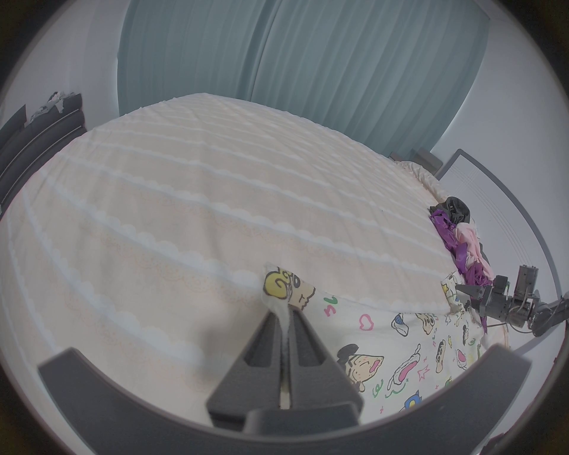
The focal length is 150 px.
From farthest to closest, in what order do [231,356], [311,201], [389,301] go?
[311,201], [389,301], [231,356]

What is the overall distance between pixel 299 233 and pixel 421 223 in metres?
0.453

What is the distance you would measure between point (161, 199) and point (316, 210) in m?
0.223

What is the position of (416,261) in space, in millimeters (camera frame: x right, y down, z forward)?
(268, 69, 245)

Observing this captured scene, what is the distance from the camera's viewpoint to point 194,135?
0.972 feet

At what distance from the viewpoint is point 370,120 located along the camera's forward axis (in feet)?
3.247

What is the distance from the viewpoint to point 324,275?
0.550 ft

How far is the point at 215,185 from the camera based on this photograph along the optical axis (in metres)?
0.208

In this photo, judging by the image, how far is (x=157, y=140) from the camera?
0.808 ft

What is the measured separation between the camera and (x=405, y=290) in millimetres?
188

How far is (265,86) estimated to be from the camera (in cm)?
89.3

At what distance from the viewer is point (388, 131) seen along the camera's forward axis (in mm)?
1028

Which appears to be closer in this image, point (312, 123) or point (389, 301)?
point (389, 301)

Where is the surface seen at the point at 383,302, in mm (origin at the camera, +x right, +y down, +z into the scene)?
(128, 96, 164)

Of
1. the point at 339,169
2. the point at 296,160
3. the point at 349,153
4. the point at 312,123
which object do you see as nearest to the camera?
the point at 296,160

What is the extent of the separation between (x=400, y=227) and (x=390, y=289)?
193mm

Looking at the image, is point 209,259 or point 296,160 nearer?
point 209,259

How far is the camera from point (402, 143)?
112.7 cm

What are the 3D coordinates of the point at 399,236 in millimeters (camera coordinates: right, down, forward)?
(247, 19, 279)

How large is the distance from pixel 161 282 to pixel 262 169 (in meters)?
0.235

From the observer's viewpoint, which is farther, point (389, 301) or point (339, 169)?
point (339, 169)

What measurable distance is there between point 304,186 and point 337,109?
1.161 m

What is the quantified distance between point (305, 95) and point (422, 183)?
40.87 inches
